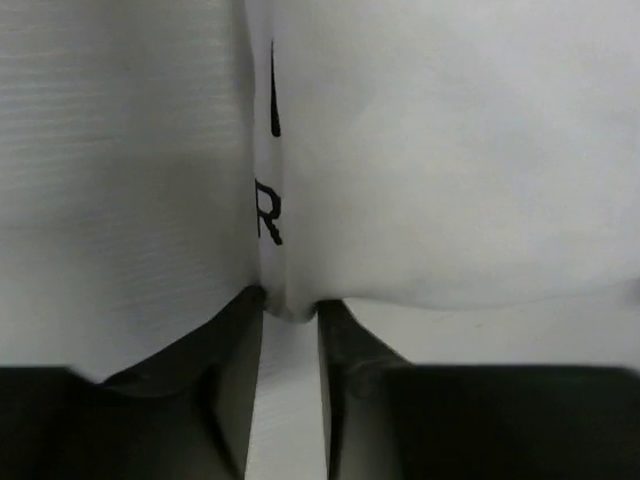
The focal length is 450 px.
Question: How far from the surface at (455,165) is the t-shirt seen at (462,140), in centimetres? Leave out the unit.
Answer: 0.6

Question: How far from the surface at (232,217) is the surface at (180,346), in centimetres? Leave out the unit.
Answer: 5.0

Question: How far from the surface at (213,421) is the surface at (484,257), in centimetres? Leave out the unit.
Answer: 9.0

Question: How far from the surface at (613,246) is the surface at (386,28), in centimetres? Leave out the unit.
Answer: 10.8

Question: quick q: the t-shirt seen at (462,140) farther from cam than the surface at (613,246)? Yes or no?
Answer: No

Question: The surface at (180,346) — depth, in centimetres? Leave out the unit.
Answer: 9.1

